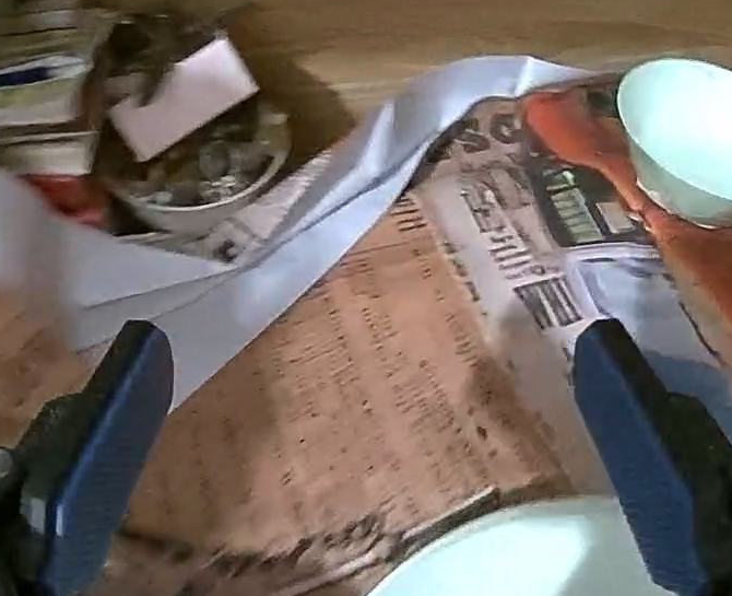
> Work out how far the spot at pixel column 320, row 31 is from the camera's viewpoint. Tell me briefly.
It's roughly 38.7 centimeters from the lens.
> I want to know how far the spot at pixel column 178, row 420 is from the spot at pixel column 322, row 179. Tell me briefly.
15.3 centimeters or so.
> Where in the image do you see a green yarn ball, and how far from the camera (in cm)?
I don't see the green yarn ball anywhere in the frame.
